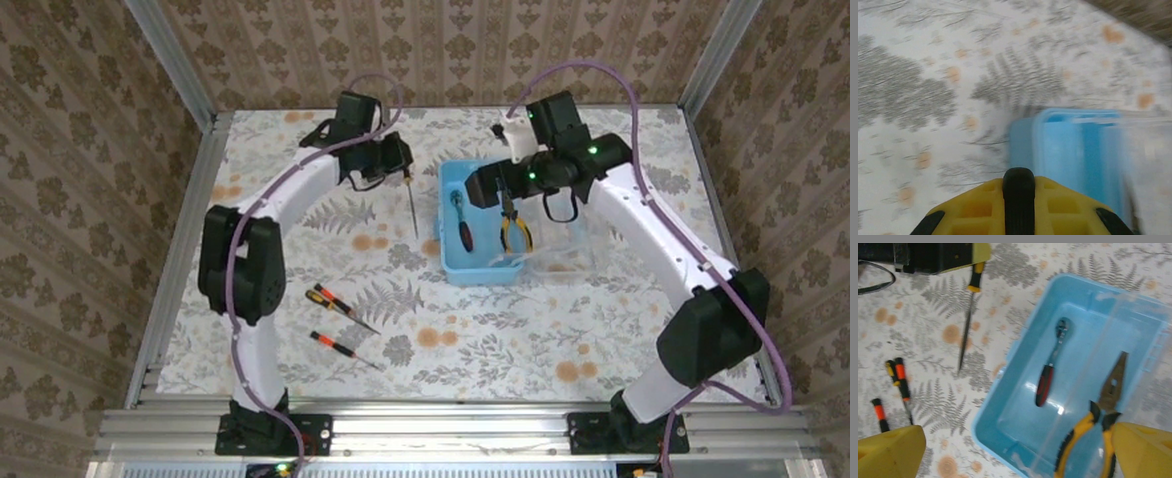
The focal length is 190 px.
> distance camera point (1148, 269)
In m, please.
0.306
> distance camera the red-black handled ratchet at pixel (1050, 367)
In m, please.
0.299
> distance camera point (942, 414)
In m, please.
0.361
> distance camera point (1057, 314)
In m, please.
0.331
